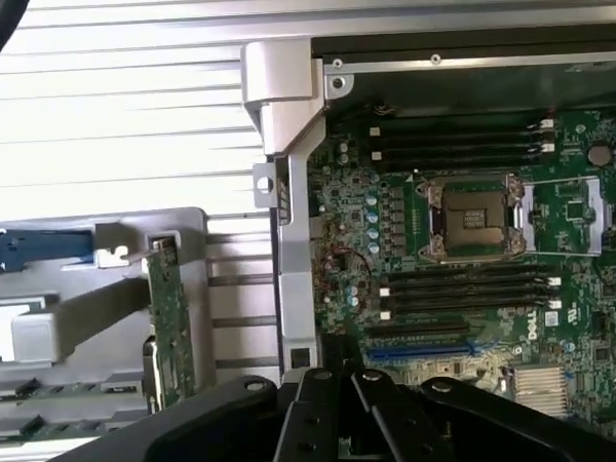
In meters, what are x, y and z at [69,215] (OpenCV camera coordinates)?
(-0.222, -0.015, 0.372)

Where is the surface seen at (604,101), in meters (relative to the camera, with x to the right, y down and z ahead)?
(0.248, -0.109, 0.337)

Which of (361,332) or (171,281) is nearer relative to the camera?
(171,281)

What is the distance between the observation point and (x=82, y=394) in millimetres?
356

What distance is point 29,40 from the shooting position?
36.8cm

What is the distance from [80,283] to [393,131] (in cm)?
31.3

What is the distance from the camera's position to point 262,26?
369 mm

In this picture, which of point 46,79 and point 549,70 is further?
point 46,79

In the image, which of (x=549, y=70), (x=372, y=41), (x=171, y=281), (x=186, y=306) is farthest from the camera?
(x=186, y=306)

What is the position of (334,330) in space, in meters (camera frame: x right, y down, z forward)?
(0.024, 0.089, 0.365)

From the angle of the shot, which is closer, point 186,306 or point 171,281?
point 171,281

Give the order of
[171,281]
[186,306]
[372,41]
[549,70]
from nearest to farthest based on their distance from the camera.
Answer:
[372,41] → [549,70] → [171,281] → [186,306]

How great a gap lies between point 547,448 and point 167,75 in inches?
15.28

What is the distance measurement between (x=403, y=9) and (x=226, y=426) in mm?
387

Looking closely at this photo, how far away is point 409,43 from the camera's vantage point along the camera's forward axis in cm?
20.4

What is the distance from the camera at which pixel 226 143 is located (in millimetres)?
373

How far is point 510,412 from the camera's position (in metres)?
0.092

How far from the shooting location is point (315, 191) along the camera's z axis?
0.360 m

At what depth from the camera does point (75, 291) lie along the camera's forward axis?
365 mm

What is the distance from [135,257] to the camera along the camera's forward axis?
0.900ft

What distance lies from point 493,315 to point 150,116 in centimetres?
36.3

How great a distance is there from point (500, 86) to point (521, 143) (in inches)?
4.26

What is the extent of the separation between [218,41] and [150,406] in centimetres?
31.5
